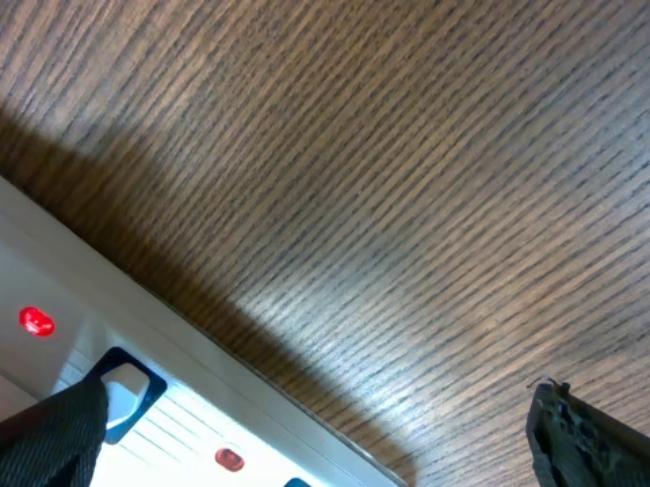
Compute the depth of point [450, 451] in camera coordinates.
4.9 inches
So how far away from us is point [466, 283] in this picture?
4.0 inches
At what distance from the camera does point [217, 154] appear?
3.7 inches
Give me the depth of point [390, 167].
3.6 inches
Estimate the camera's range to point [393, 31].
3.2 inches
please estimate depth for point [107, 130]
3.7 inches
